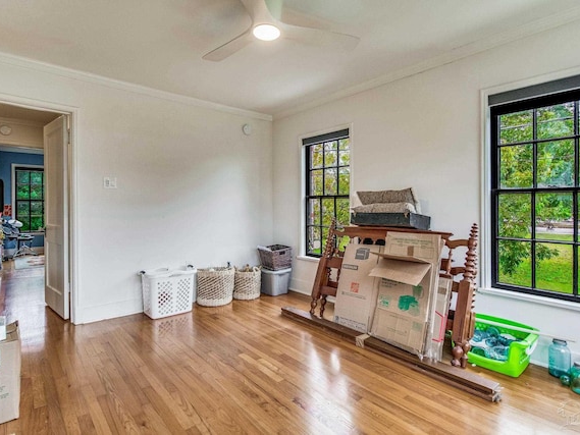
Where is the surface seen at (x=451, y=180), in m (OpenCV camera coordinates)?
(1.44, -0.33, 3.03)

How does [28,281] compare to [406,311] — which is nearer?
[406,311]

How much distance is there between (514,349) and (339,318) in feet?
4.52

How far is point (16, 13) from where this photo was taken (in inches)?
92.9

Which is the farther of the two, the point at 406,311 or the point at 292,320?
the point at 292,320

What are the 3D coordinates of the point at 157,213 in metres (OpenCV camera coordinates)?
(-1.56, -0.05, 3.95)

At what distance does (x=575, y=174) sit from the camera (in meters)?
2.43

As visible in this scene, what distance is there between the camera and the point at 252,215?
4857mm

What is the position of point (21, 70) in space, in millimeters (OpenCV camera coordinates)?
(-2463, -1348, 3086)

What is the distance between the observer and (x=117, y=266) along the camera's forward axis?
3669mm

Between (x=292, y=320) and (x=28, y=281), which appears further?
(x=28, y=281)

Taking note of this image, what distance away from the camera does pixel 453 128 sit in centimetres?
301

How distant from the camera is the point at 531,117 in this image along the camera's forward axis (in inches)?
105

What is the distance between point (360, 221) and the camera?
129 inches

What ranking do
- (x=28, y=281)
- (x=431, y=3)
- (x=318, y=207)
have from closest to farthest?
(x=431, y=3)
(x=318, y=207)
(x=28, y=281)

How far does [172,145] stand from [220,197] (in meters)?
0.90

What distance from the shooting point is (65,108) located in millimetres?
3321

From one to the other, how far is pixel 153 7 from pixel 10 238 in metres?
8.19

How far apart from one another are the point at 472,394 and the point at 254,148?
3.84 metres

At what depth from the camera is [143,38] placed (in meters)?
2.69

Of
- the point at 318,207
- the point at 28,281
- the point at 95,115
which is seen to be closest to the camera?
the point at 95,115

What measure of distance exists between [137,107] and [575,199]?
4.14 m

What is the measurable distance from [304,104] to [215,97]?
115 centimetres
